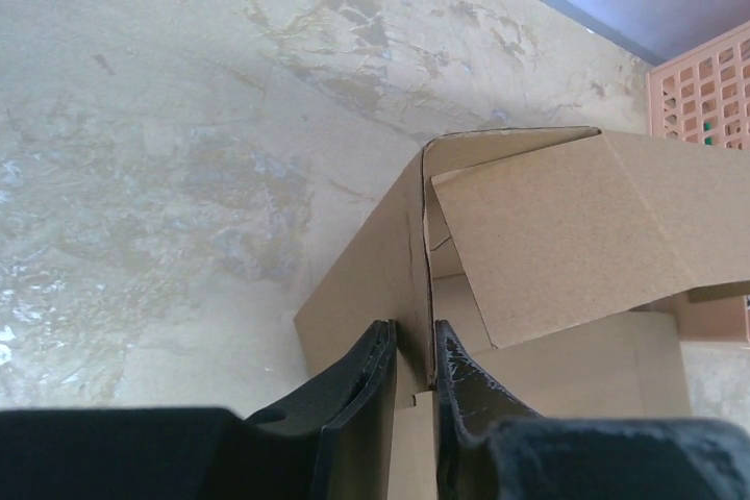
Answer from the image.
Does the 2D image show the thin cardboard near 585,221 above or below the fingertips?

above

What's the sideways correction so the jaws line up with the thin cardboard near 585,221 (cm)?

5cm right

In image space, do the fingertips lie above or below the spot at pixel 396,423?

above

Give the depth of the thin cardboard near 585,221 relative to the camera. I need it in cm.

13cm

